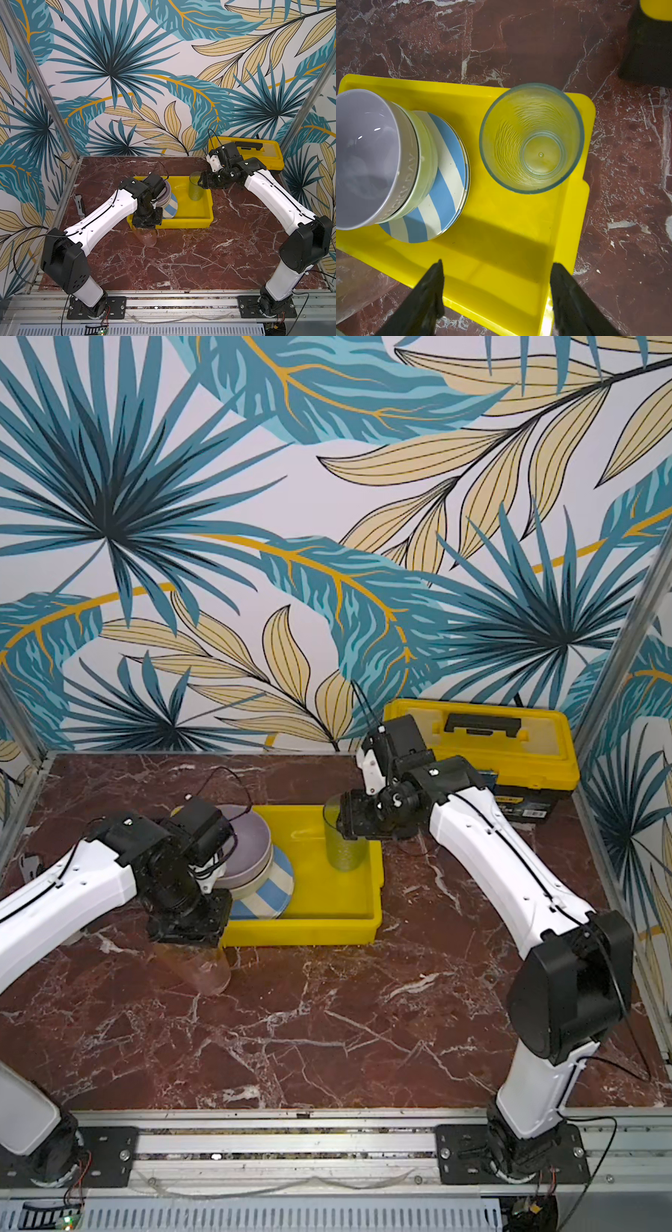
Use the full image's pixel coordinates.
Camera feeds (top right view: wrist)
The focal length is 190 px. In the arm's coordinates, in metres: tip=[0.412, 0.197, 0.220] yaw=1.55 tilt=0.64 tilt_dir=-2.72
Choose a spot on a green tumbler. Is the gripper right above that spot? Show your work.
Green tumbler: pixel (532, 138)
Going straight down, the gripper lands at: (532, 214)
Error right in the picture ≈ 0.003 m
Error up in the picture ≈ 0.107 m
Picture right, in the arm's axes = (cos(yaw), sin(yaw)) = (cos(1.55), sin(1.55)) = (0.021, 1.000)
Picture up, in the arm's axes = (-sin(yaw), cos(yaw)) = (-1.000, 0.021)
Move = error right · picture right + error up · picture up = 0.003 · (0.021, 1.000) + 0.107 · (-1.000, 0.021) = (-0.107, 0.005) m
New position = tip + move = (0.412, 0.197) + (-0.107, 0.005) = (0.305, 0.202) m
Length of the move = √((-0.107)² + 0.005²) = 0.107 m
Lined up (within 0.02 m)? 0.107 ≥ 0.02, so no
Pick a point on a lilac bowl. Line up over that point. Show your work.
Lilac bowl: pixel (353, 157)
Going straight down, the gripper lands at: (532, 214)
Error right in the picture ≈ -0.245 m
Error up in the picture ≈ 0.079 m
Picture right, in the arm's axes = (cos(yaw), sin(yaw)) = (cos(1.55), sin(1.55)) = (0.021, 1.000)
Picture up, in the arm's axes = (-sin(yaw), cos(yaw)) = (-1.000, 0.021)
Move = error right · picture right + error up · picture up = -0.245 · (0.021, 1.000) + 0.079 · (-1.000, 0.021) = (-0.084, -0.243) m
New position = tip + move = (0.412, 0.197) + (-0.084, -0.243) = (0.328, -0.046) m
Length of the move = √((-0.084)² + (-0.243)²) = 0.257 m
Already lined up (within 0.02 m)? 0.257 ≥ 0.02, so no
